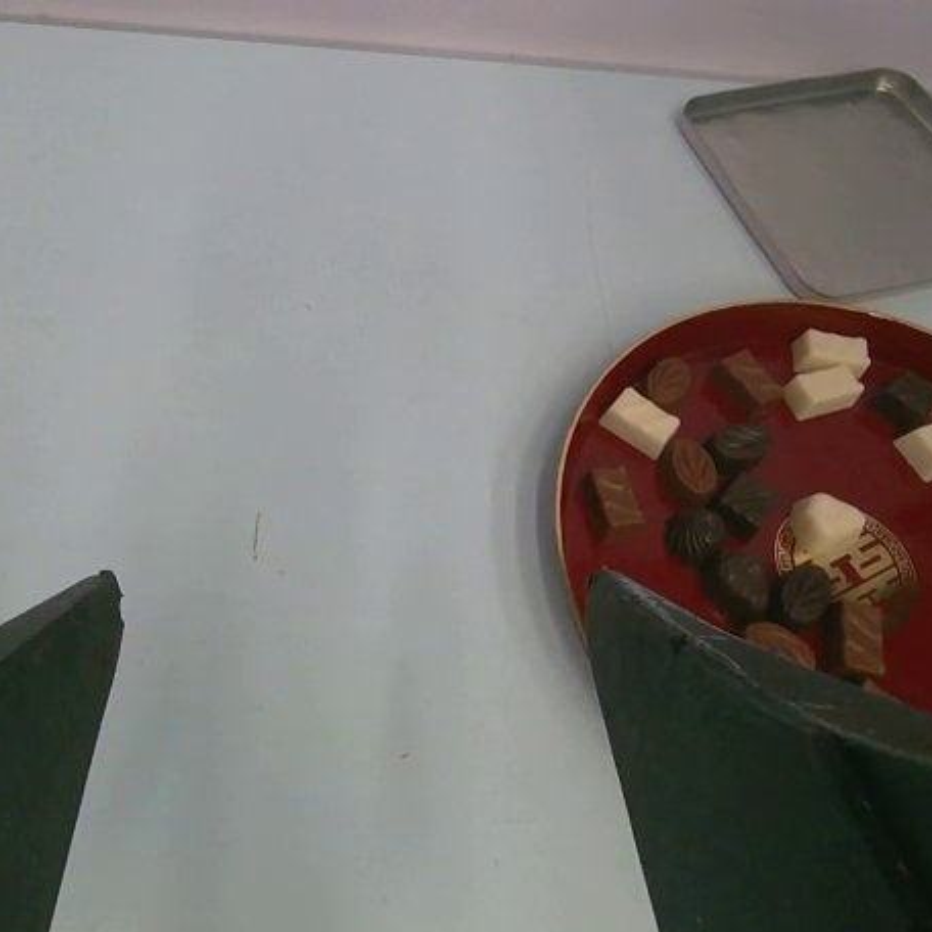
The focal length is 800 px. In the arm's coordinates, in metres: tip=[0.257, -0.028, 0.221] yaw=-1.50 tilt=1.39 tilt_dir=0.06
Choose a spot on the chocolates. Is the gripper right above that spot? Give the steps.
Chocolates: pixel (751, 501)
Spot straight below the gripper: (340, 785)
Error right in the picture ≈ 0.201 m
Error up in the picture ≈ 0.129 m
Picture right, in the arm's axes = (cos(yaw), sin(yaw)) = (cos(-1.50), sin(-1.50)) = (0.071, -0.997)
Picture up, in the arm's axes = (-sin(yaw), cos(yaw)) = (0.997, 0.071)
Move = error right · picture right + error up · picture up = 0.201 · (0.071, -0.997) + 0.129 · (0.997, 0.071) = (0.143, -0.191) m
New position = tip + move = (0.257, -0.028) + (0.143, -0.191) = (0.400, -0.219) m
Distance to move = √(0.143² + (-0.191)²) = 0.239 m
Lined up (within 0.02 m)? 0.239 ≥ 0.02, so no
